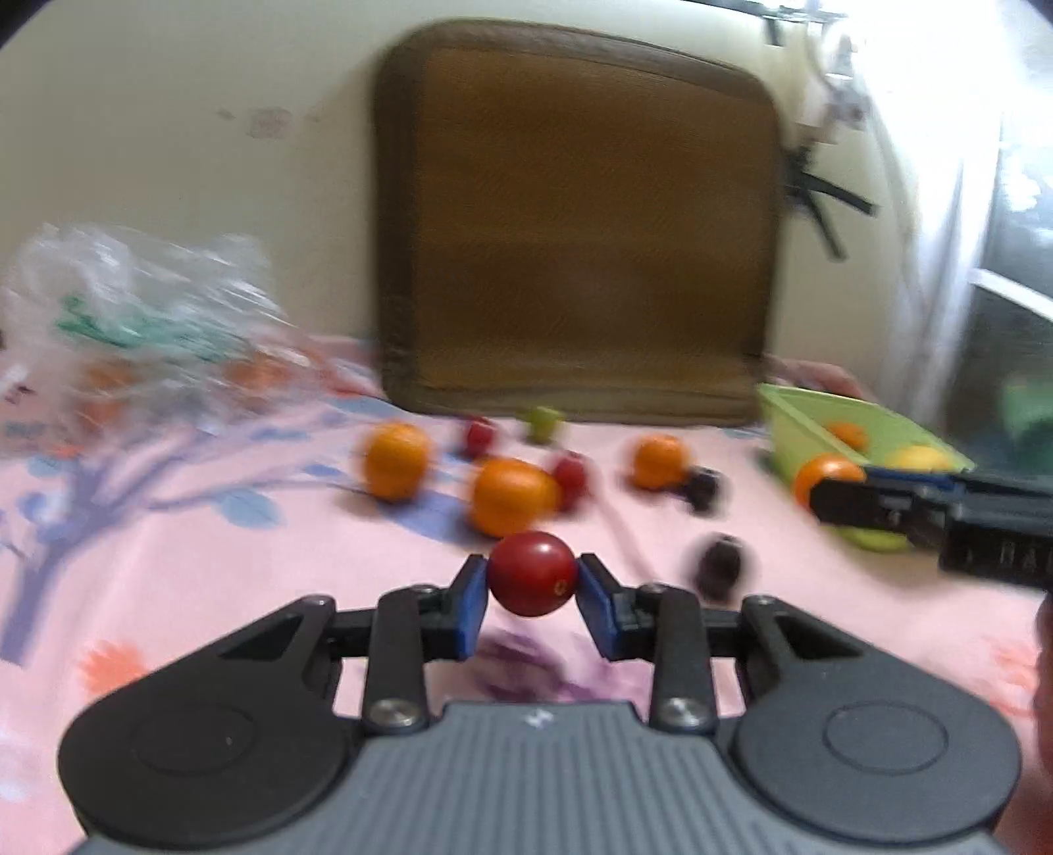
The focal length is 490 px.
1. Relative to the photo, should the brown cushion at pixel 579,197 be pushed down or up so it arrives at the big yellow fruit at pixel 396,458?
down
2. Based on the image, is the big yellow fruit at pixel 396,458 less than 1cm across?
no
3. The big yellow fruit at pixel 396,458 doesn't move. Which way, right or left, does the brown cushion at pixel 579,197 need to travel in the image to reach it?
left
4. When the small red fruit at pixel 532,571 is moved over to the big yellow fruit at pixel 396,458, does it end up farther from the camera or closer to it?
farther
